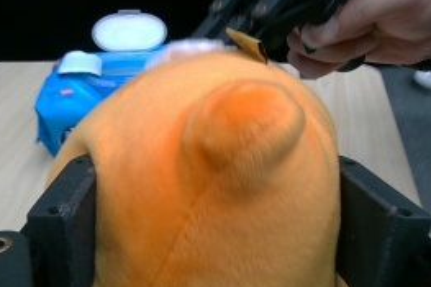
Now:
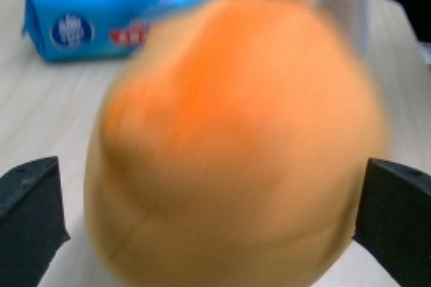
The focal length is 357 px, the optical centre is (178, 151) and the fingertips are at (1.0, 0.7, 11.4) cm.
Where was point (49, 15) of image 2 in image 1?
[57, 127]
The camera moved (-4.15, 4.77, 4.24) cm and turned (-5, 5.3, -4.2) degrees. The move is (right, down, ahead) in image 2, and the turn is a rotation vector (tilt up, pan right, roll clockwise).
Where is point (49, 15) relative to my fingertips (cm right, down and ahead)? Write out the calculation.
Same point in image 1: (57, 127)
Lens distortion: small
Corrected for the turn = (57, 127) rotated by (5, -5.3, 4.2) degrees = (21, 83)
Shift in y = 83 - 15 = 68 px
Pixels from centre = 83 - 151 = -68 px
Depth = (focal length * move down - pixels from centre * move ahead) / shift = (357 * 4.77 - (-68) * 4.24) / 68 = (1702.89 - (-288.32)) / 68 = 1991.21 / 68 = 29.3 cm
Right of the camera = (x - centre x) * depth / focal length = (49 - 178) * 29.3 / 357 = -10.6 cm
Down from the camera = (y - centre y) * depth / focal length = (15 - 151) * 29.3 / 357 = -11.2 cm
Offset = (right, down, depth) - fingertips = (-10.6, -11.2, 29.3) - (1.0, 0.7, 11.4) = (-11.6, -11.9, 17.9) cm
Would the fingertips close on that exact spot? no
